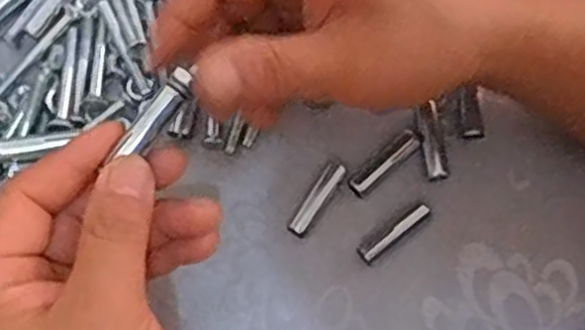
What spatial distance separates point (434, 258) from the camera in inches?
13.94

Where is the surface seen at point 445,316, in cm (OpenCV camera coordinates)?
(7.3, 7.2, 34.7)

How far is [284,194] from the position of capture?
361 millimetres

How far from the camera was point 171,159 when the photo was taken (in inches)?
11.36

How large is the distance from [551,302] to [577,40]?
128 millimetres

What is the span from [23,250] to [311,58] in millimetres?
124

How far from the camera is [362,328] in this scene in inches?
13.58

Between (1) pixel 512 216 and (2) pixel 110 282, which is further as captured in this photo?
(1) pixel 512 216

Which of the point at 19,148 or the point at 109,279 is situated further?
the point at 19,148

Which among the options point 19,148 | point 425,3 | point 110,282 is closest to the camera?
point 110,282

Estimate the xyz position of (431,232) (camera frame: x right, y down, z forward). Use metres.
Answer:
(0.067, 0.033, 0.357)

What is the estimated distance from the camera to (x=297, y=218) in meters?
0.35

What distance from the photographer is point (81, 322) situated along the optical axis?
24.0cm

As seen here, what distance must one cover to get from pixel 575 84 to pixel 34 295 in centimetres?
23.3

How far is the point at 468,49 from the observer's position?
0.29 m

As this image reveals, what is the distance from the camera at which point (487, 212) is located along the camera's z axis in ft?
1.19

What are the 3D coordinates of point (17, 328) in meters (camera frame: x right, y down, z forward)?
(-0.093, 0.055, 0.244)

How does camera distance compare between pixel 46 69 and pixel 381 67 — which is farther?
pixel 46 69

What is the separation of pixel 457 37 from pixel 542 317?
150 mm

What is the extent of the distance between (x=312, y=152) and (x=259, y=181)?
0.03 metres

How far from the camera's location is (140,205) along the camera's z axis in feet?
0.88

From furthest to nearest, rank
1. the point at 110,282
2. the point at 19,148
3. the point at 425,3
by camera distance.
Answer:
the point at 19,148
the point at 425,3
the point at 110,282

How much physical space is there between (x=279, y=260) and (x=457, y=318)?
3.51 inches
